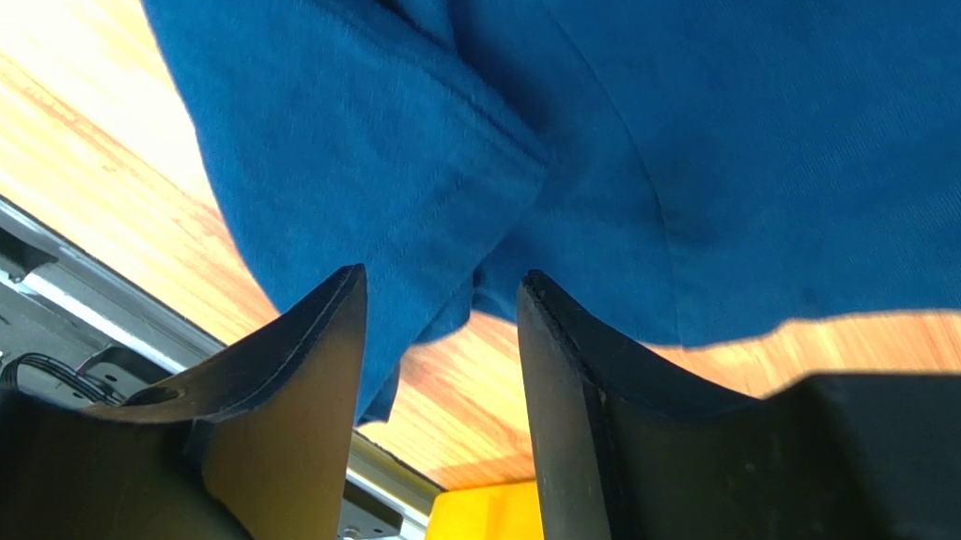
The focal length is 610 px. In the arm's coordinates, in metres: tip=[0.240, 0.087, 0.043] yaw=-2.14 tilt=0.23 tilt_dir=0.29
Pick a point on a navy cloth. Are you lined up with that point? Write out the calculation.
Navy cloth: pixel (663, 85)
Going straight down, the gripper lands at: (456, 203)
Gap right in the picture ~ 0.047 m
Gap up in the picture ~ 0.041 m
Picture right, in the arm's axes = (cos(yaw), sin(yaw)) = (cos(-2.14), sin(-2.14)) = (-0.539, -0.842)
Picture up, in the arm's axes = (-sin(yaw), cos(yaw)) = (0.842, -0.539)
Move = gap right * picture right + gap up * picture up = 0.047 * (-0.539, -0.842) + 0.041 * (0.842, -0.539) = (0.009, -0.062) m
Target = tip + move = (0.240, 0.087) + (0.009, -0.062) = (0.249, 0.025) m
Length of the move = sqrt(0.009**2 + (-0.062)**2) = 0.063 m
Lined up (within 0.02 m)? 0.063 >= 0.02, so no
